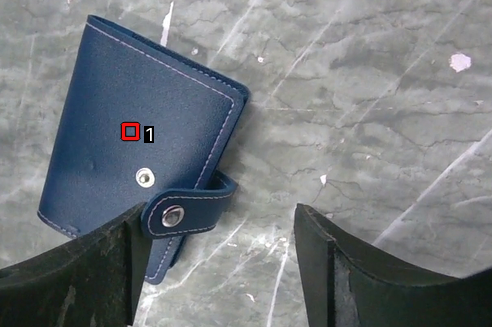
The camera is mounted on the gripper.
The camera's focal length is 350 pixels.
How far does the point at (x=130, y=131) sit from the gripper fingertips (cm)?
Approximately 5.3 cm.
